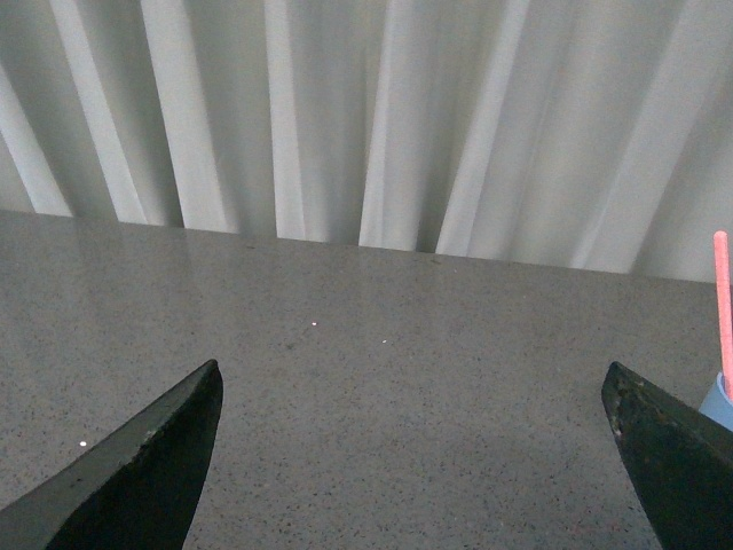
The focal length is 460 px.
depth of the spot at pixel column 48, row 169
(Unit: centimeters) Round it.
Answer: The camera is 73 cm from the spot at pixel column 48, row 169.
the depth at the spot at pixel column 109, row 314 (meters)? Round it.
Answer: The spot at pixel column 109, row 314 sits about 0.55 m away.
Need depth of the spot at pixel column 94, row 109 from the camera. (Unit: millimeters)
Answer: It's about 642 mm away.
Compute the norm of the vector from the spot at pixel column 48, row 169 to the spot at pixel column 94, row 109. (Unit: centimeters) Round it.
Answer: About 16 cm.
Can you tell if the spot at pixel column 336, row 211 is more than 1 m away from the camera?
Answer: no
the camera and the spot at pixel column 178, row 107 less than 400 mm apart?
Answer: no
